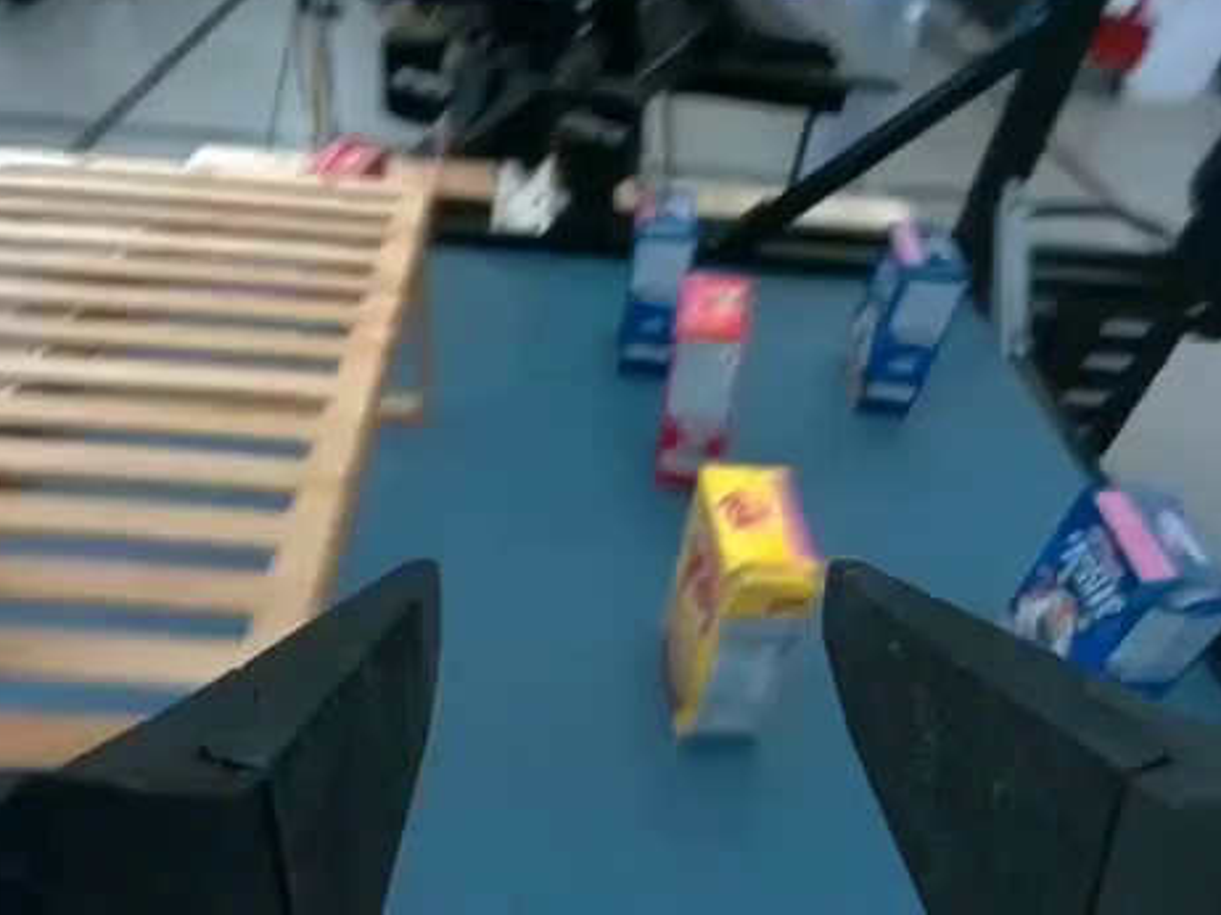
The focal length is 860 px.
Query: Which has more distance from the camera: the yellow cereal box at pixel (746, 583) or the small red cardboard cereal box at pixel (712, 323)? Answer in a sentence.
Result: The small red cardboard cereal box, it's more distant.
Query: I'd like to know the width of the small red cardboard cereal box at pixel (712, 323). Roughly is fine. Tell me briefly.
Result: Looks like 4 cm.
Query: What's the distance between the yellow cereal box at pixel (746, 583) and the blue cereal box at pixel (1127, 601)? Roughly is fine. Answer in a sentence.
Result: I'd say 18 cm.
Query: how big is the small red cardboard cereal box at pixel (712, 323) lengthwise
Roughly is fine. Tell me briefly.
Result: Roughly 13 cm.
